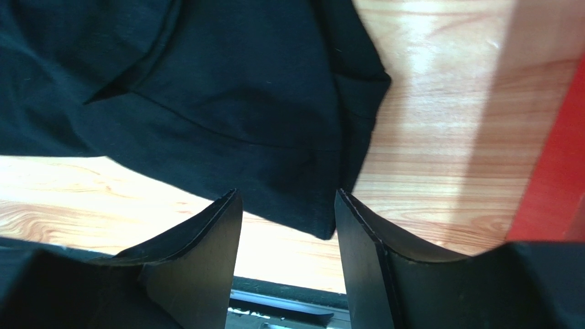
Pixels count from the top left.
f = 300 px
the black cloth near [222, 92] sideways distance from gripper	Left 3.9 cm.
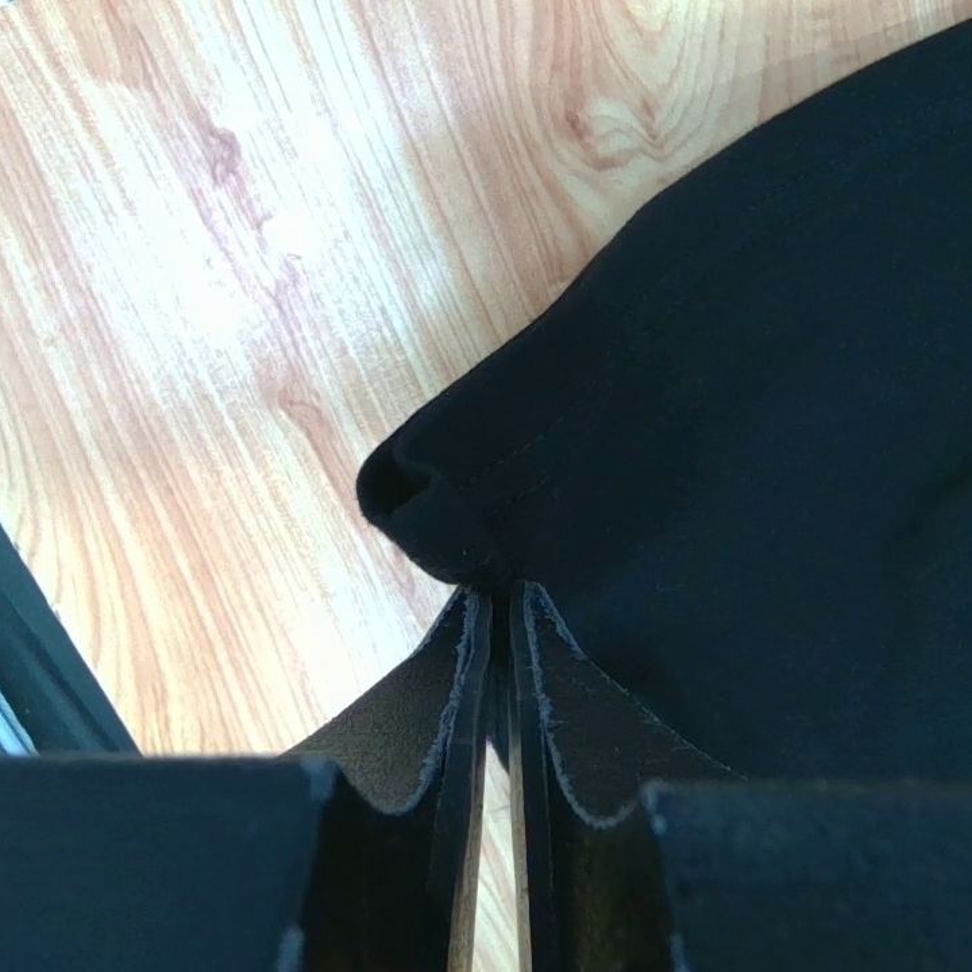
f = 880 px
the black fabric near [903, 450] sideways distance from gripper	Right 9.6 cm.
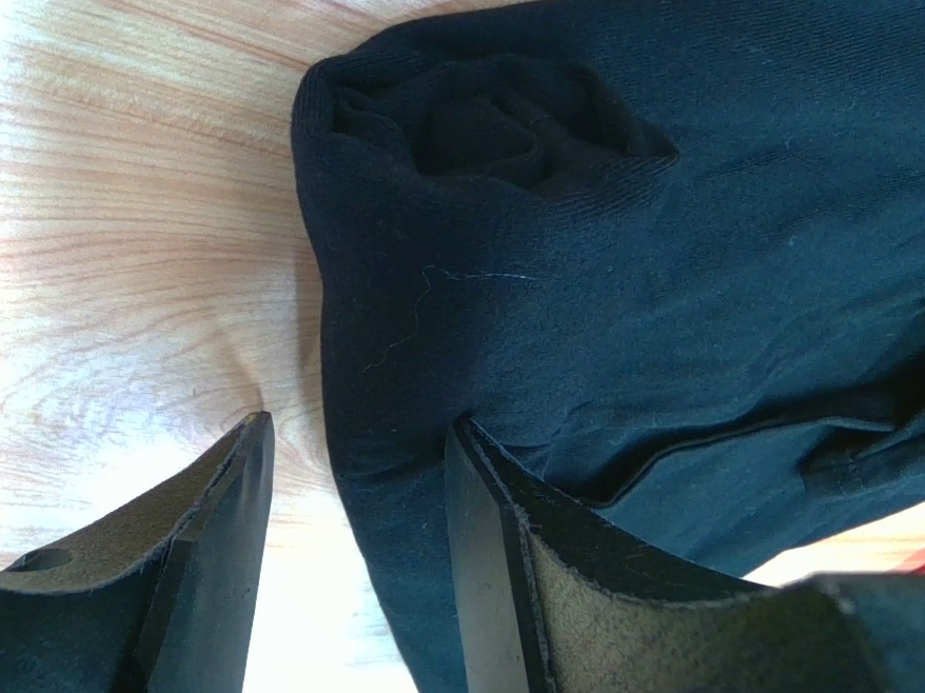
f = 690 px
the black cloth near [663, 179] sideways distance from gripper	Right 5.3 cm.
